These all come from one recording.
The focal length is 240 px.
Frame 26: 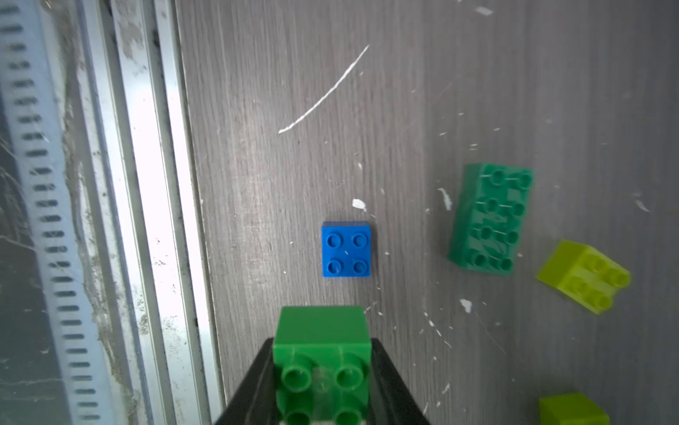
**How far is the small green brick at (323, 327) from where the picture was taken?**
Maybe 0.077 m.

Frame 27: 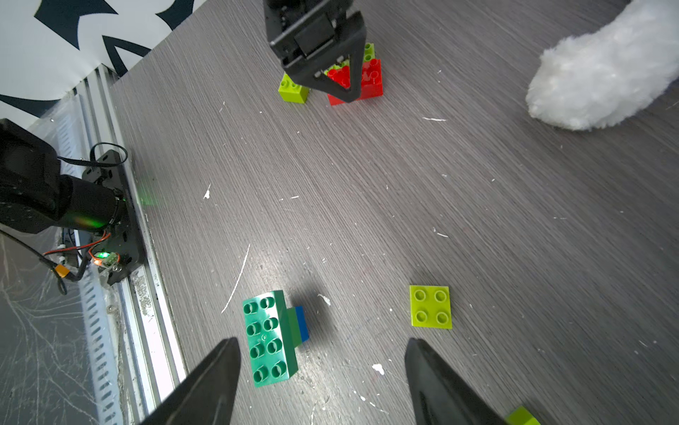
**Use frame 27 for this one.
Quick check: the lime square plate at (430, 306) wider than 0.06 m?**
Nope.

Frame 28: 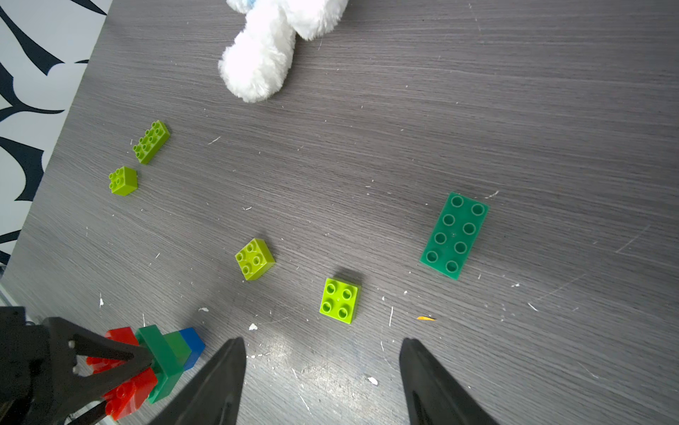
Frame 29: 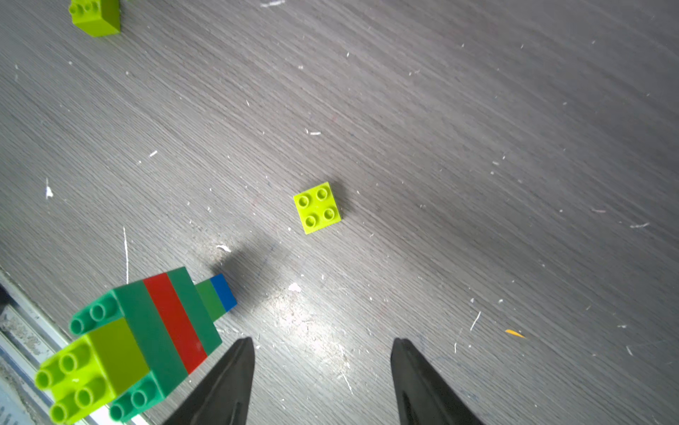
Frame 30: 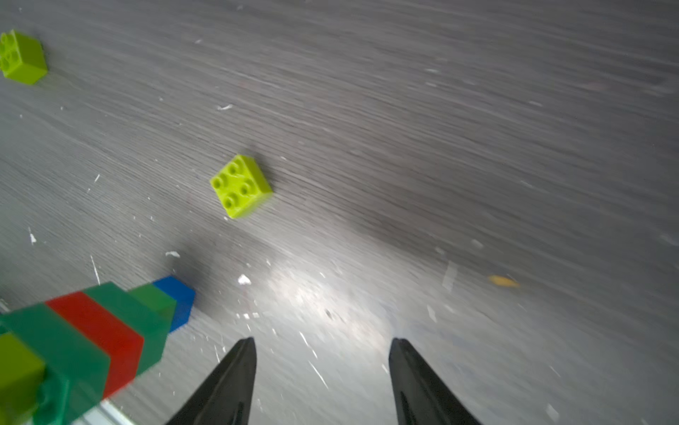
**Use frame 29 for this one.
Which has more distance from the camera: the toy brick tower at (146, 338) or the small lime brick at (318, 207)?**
the small lime brick

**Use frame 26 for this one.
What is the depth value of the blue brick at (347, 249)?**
I'd estimate 0.153 m.

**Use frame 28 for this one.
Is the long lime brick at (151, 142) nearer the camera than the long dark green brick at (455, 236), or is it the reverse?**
Pretty sure it's the long dark green brick.

